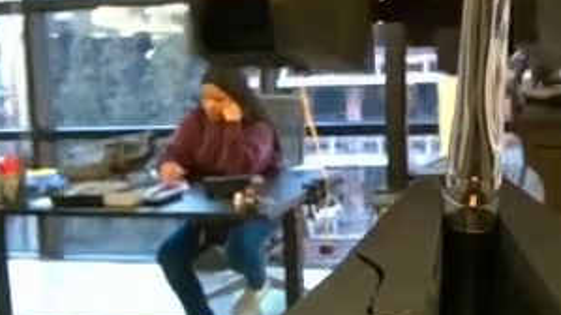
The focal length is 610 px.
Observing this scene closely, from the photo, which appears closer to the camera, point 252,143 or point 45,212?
point 45,212

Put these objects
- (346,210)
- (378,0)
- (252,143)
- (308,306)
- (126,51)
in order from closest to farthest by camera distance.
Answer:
(308,306)
(378,0)
(252,143)
(346,210)
(126,51)

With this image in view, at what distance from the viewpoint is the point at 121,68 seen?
12.799ft

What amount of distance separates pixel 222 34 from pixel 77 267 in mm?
4091

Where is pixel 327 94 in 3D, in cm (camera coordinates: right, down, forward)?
(28.0, -36.6, 353.6)

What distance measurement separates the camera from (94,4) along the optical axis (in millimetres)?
3878

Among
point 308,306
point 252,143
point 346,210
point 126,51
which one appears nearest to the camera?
point 308,306

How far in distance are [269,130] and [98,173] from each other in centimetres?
71.3

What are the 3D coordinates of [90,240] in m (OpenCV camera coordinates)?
(-1.128, 0.498, 4.081)

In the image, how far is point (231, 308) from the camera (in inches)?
123.60

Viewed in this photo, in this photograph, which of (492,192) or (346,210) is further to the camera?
(346,210)

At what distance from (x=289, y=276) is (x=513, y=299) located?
239.6cm

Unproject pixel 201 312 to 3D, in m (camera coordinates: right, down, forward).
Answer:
(-0.334, 0.690, 2.933)

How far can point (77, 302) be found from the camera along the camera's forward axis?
3547 millimetres

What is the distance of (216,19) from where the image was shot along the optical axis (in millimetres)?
210

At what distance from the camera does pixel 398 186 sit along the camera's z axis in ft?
4.154

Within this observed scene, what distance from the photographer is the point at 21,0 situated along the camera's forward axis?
13.142ft

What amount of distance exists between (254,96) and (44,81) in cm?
182.9

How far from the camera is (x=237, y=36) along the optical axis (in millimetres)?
213

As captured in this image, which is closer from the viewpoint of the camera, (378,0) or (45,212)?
(378,0)

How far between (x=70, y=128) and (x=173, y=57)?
2.730 ft

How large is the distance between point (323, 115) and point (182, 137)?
101.1cm

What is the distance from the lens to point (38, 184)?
2557 millimetres
